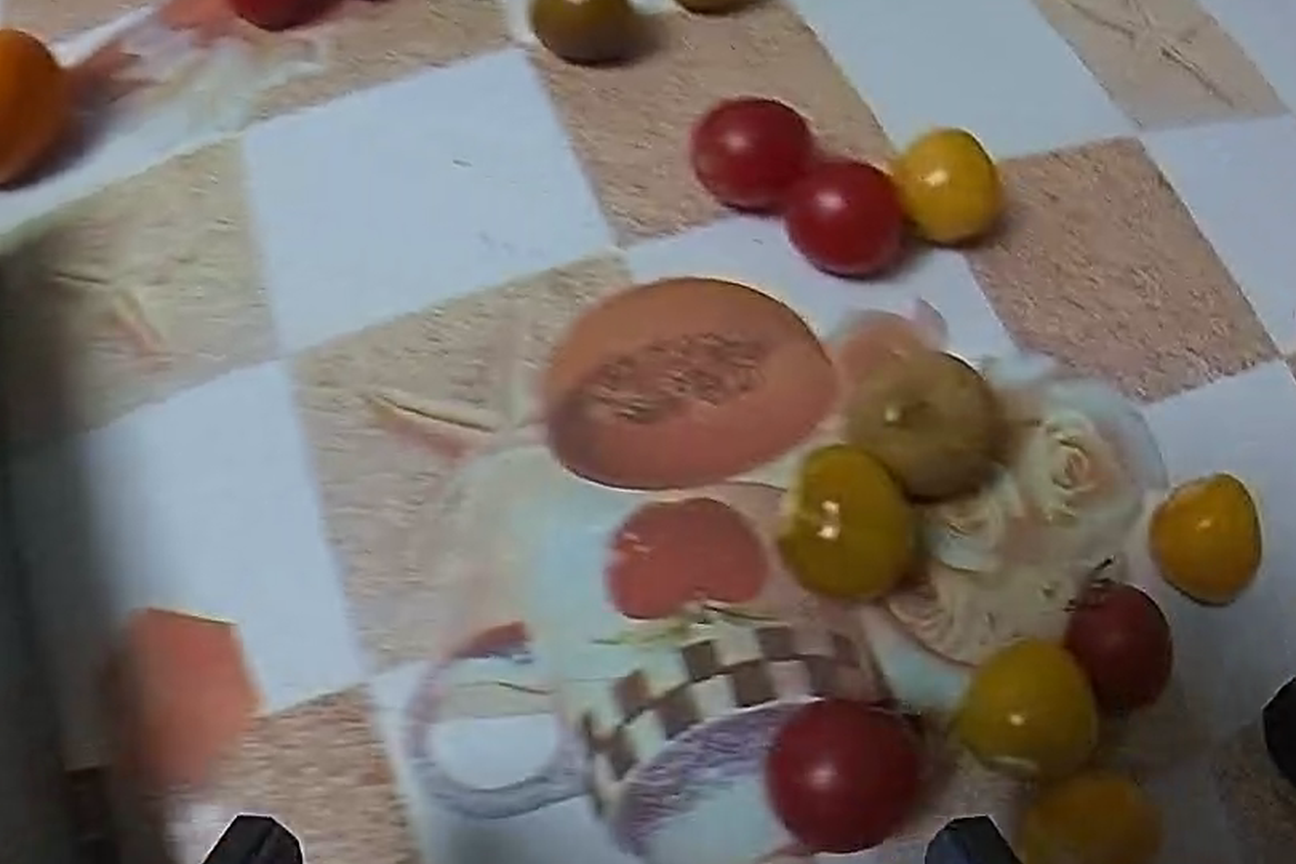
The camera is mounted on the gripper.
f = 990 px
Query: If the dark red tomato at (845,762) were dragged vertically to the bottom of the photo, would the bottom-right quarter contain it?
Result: Yes.
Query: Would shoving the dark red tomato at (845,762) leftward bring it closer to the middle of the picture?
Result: Yes.
